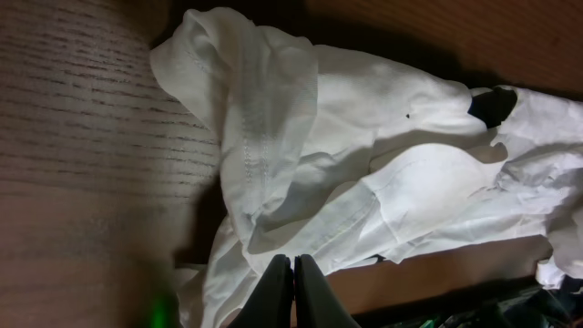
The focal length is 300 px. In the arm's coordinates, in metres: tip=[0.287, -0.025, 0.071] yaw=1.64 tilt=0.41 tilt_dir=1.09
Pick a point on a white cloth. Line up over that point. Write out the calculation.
White cloth: pixel (332, 119)
Spot straight below the gripper: (256, 185)
Offset right in the picture ≈ 0.041 m
Offset up in the picture ≈ 0.016 m
Picture right, in the arm's axes = (cos(yaw), sin(yaw)) = (cos(1.64), sin(1.64)) = (-0.069, 0.998)
Picture up, in the arm's axes = (-sin(yaw), cos(yaw)) = (-0.998, -0.069)
Move = offset right * picture right + offset up * picture up = 0.041 * (-0.069, 0.998) + 0.016 * (-0.998, -0.069) = (-0.019, 0.040) m
Goal = tip + move = (0.287, -0.025) + (-0.019, 0.040) = (0.268, 0.015) m
Distance to move = sqrt((-0.019)^2 + 0.040^2) = 0.044 m
Lined up to begin with (within 0.02 m)? 0.044 >= 0.02, so no
